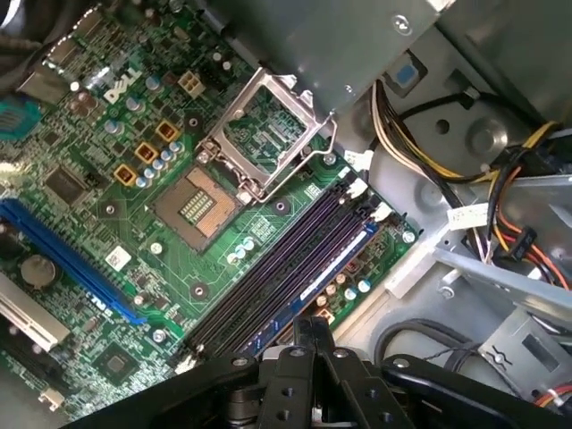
Is it the white latch at pixel (357, 188) or the point at (370, 339) that's farther from the camera?
Answer:
point at (370, 339)
Estimate depth: the point at (195, 101). (in inches)
Answer:
9
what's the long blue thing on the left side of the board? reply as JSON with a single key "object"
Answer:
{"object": "expansion slot"}
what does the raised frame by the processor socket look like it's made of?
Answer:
It looks like it's made of metal.
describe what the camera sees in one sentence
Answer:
A black gripper reaches into an open computer case with a green Dell motherboard, an open CPU socket, memory slots and bundles of cables on the right.
Checking: how far is the white latch at pixel (357, 188) from the point at (370, 339), in inches?
Answer:
4
Straight-line distance, the point at (226, 136) to the point at (195, 101), in inches?
Answer:
1
